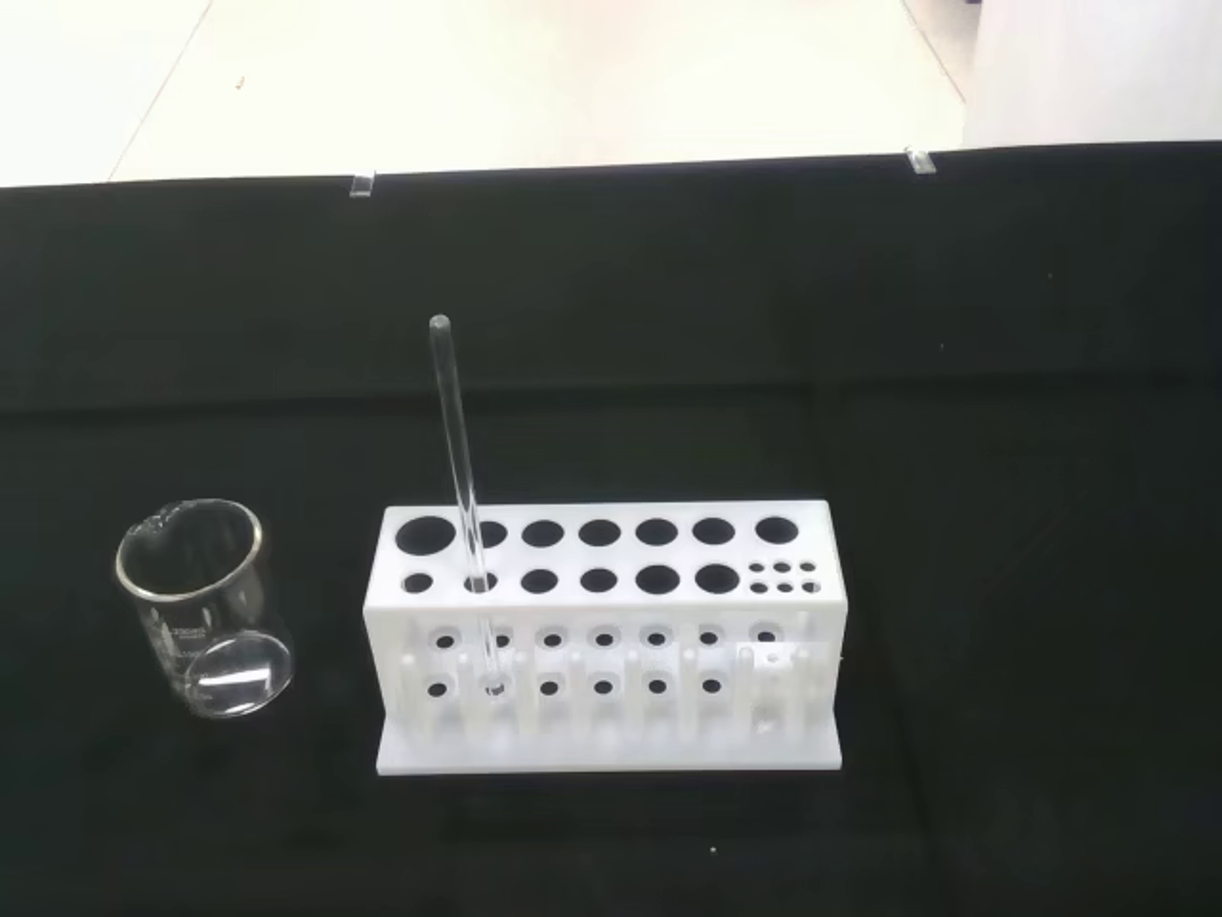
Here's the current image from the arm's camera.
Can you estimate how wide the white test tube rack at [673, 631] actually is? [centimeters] Roughly 13.1 cm.
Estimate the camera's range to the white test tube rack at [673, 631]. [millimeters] 559 mm or so.
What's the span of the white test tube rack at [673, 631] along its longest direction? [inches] Somewhere around 8.9 in.
